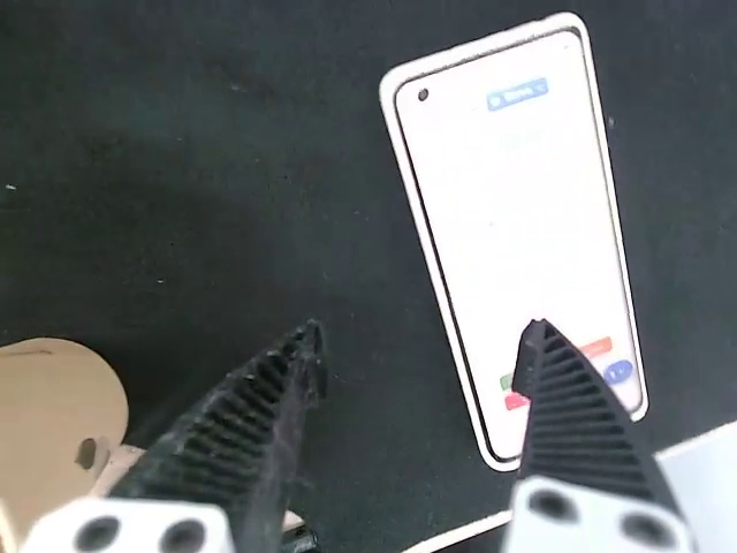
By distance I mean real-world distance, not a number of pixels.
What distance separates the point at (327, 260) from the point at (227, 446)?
4.1 in
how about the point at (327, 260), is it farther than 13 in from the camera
no
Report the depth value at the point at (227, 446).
3.7 in
